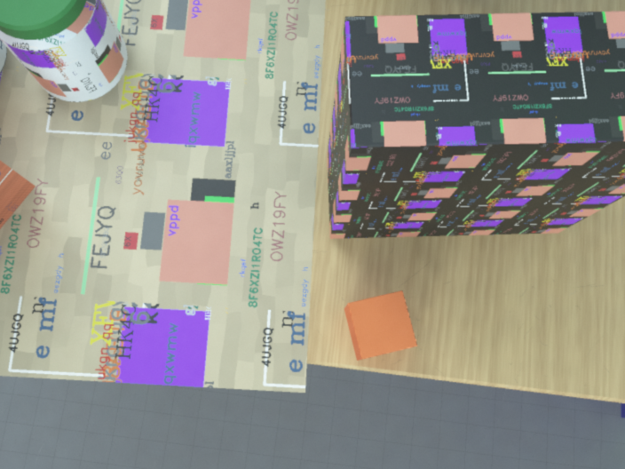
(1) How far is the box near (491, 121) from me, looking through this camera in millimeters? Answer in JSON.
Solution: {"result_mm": 280}
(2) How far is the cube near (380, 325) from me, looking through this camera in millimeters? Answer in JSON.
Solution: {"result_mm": 411}
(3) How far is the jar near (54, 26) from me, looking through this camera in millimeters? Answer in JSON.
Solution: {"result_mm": 384}
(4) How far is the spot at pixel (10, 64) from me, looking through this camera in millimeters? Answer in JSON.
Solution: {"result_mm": 485}
